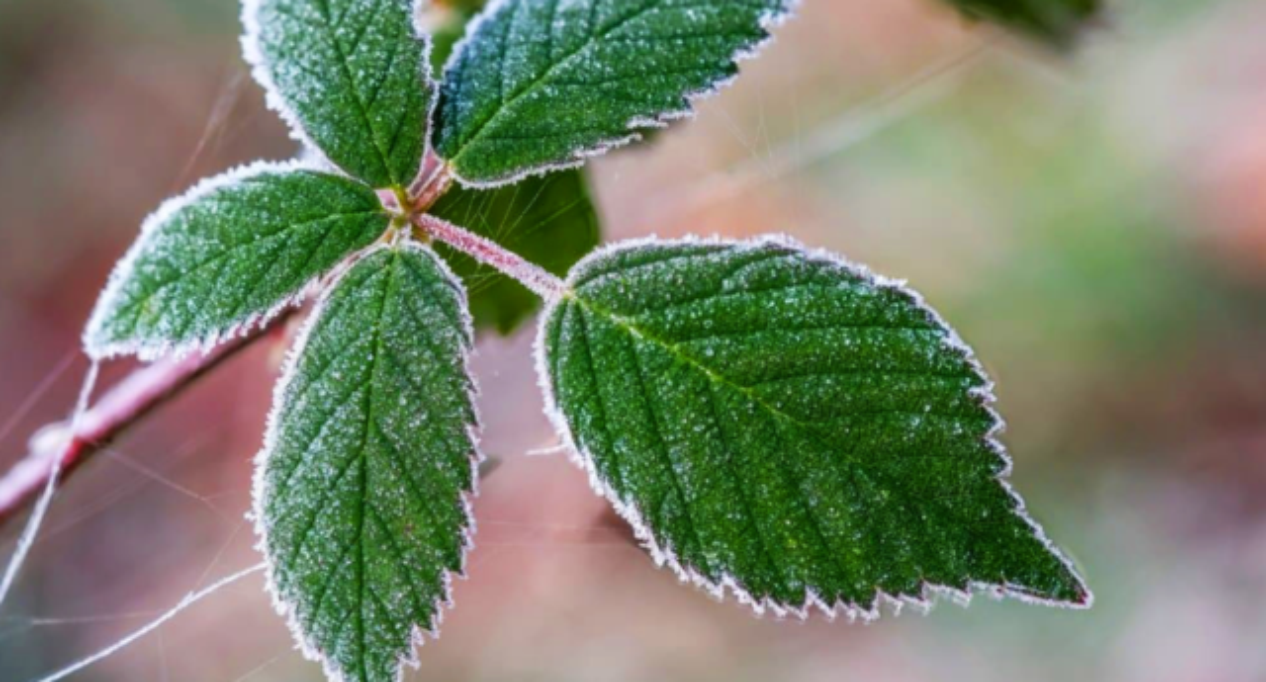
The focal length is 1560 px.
The plant stem located at (493, 255) — depth? Tell me briefly. Its depth is about 5.9 inches.
The spot at pixel (297, 60) — depth? Tell me briefly. Its depth is about 5.9 inches.
The spot at pixel (192, 234) — depth? Tell me briefly. Its depth is about 5.8 inches.
The spot at pixel (885, 398) — depth? Tell me briefly. Its depth is about 5.6 inches.
The spot at pixel (303, 556) — depth? Tell me briefly. Its depth is about 5.6 inches.
Not the pixel distance, the real one: how far is the plant stem located at (493, 255) from the spot at pixel (192, 234)? Tell me briefly. Close to 1.1 inches.
